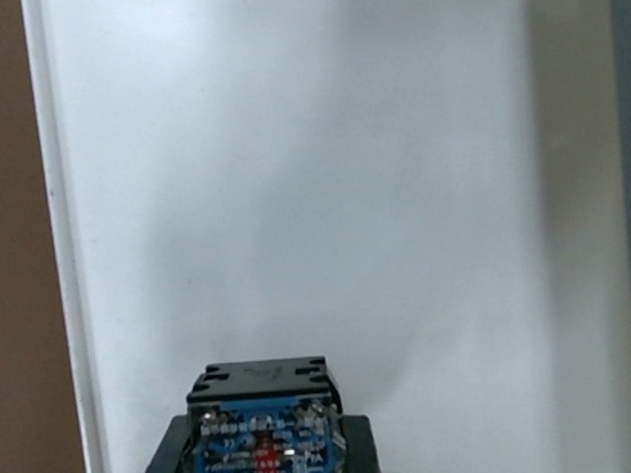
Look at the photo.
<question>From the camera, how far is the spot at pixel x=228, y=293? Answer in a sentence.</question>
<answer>The estimated depth of the spot at pixel x=228, y=293 from the camera is 7.6 inches.</answer>
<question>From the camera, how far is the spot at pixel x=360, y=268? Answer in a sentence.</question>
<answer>The estimated depth of the spot at pixel x=360, y=268 from the camera is 7.6 inches.</answer>
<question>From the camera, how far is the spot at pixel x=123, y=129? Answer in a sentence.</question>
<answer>The estimated depth of the spot at pixel x=123, y=129 from the camera is 7.2 inches.</answer>
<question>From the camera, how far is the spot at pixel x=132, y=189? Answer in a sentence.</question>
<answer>The estimated depth of the spot at pixel x=132, y=189 from the camera is 7.3 inches.</answer>
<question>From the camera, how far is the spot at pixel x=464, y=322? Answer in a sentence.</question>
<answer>The estimated depth of the spot at pixel x=464, y=322 from the camera is 7.8 inches.</answer>
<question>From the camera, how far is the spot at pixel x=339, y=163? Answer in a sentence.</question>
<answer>The estimated depth of the spot at pixel x=339, y=163 from the camera is 7.5 inches.</answer>
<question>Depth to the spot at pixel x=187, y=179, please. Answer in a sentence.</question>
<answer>The estimated depth of the spot at pixel x=187, y=179 from the camera is 7.3 inches.</answer>
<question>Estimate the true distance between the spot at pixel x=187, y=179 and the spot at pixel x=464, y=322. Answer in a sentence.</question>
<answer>The 3D distance between the spot at pixel x=187, y=179 and the spot at pixel x=464, y=322 comes to 4.0 inches.</answer>
